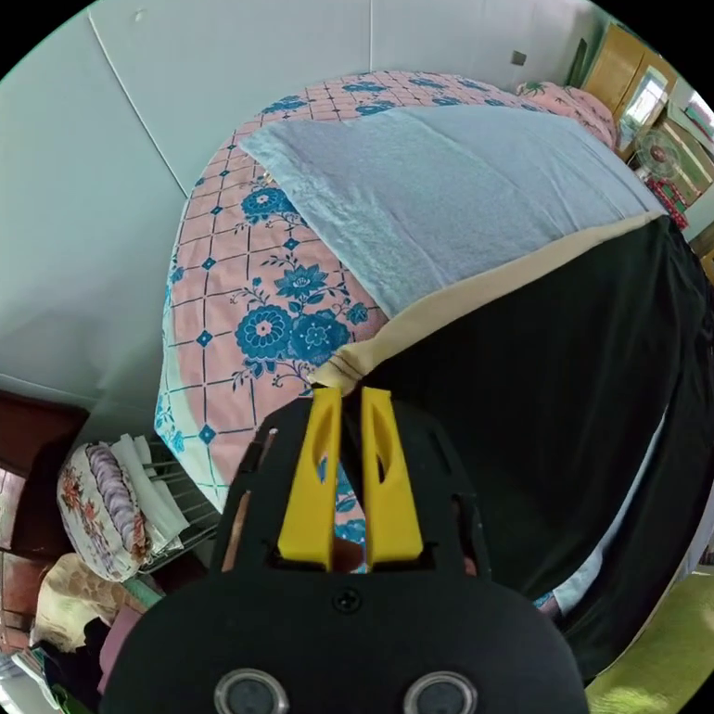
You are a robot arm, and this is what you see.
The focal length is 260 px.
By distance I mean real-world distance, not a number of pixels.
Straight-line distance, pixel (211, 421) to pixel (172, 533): 55.3 centimetres.
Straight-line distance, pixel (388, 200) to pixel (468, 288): 14.9 centimetres.
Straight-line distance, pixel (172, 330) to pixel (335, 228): 20.4 centimetres.
